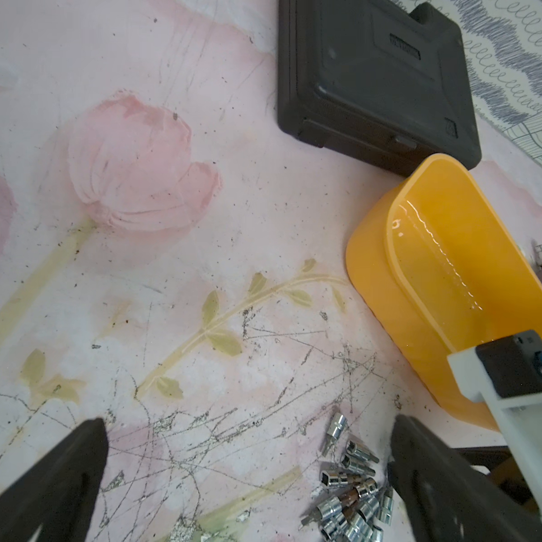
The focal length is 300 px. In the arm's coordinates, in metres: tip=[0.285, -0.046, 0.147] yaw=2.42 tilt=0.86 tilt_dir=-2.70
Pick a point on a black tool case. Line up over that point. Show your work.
Black tool case: at (373, 76)
Where the gripper would land: (170, 399)
Gap right in the picture ≈ 0.150 m
Gap up in the picture ≈ 0.253 m
Picture right, in the arm's axes = (cos(yaw), sin(yaw)) = (cos(2.42), sin(2.42)) = (-0.751, 0.661)
Picture up, in the arm's axes = (-sin(yaw), cos(yaw)) = (-0.661, -0.751)
Move = gap right * picture right + gap up * picture up = 0.150 * (-0.751, 0.661) + 0.253 * (-0.661, -0.751) = (-0.280, -0.091) m
Goal = tip + move = (0.285, -0.046) + (-0.280, -0.091) = (0.005, -0.137) m
Length of the move = sqrt((-0.280)^2 + (-0.091)^2) = 0.294 m
Lined up before the move (within 0.02 m)? 0.294 >= 0.02, so no
